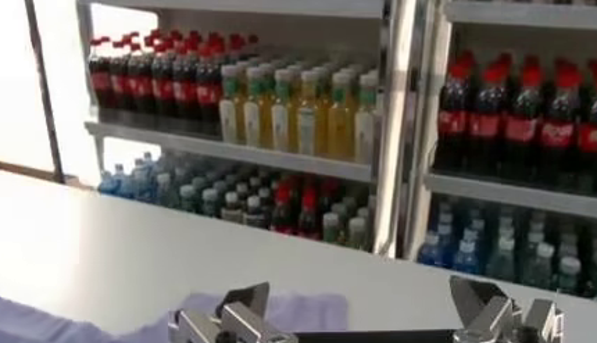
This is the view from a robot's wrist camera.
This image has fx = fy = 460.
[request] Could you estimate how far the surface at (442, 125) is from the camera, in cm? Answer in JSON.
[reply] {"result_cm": 94}
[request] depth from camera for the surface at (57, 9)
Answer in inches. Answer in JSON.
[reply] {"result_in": 87}
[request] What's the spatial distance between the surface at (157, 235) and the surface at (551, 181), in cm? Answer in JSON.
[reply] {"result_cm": 76}
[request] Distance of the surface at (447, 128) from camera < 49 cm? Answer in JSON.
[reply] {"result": false}
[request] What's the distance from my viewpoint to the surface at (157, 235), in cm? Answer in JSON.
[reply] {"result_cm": 56}
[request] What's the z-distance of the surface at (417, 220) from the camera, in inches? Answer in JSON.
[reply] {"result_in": 39}
